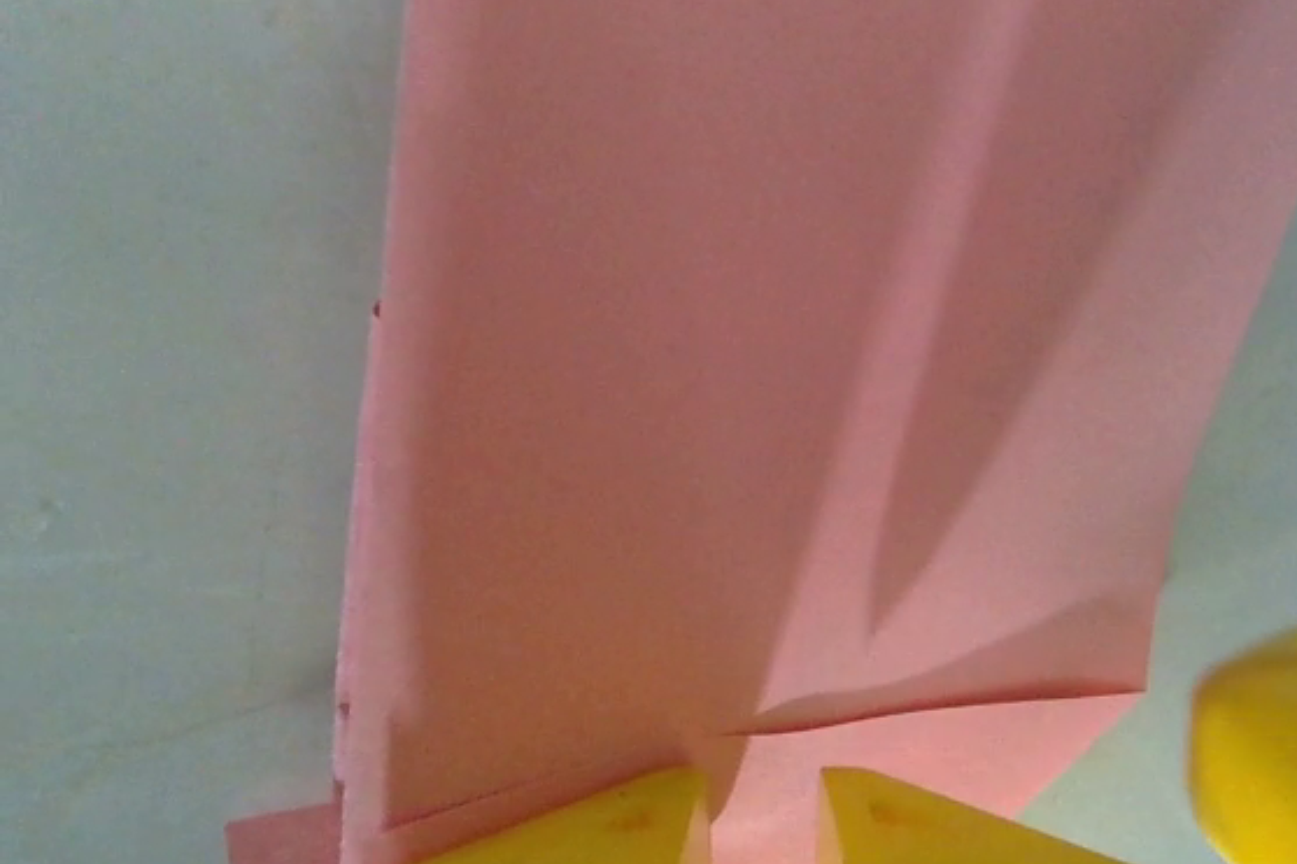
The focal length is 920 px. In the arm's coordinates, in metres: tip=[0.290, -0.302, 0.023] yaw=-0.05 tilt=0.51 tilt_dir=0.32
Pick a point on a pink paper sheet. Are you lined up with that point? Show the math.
Pink paper sheet: at (830, 248)
Where the gripper would land: (744, 794)
Offset right in the image ≈ 0.009 m
Offset up in the image ≈ 0.056 m
Image right, in the arm's axes = (cos(yaw), sin(yaw)) = (cos(-0.05), sin(-0.05)) = (0.999, -0.050)
Image up, in the arm's axes = (-sin(yaw), cos(yaw)) = (0.050, 0.999)
Move = offset right × image right + offset up × image up = 0.009 × (0.999, -0.050) + 0.056 × (0.050, 0.999) = (0.012, 0.055) m
Goal = tip + move = (0.290, -0.302) + (0.012, 0.055) = (0.302, -0.247) m
Length of the move = √(0.012² + 0.055²) = 0.056 m
Lined up (within 0.02 m)? 0.056 ≥ 0.02, so no
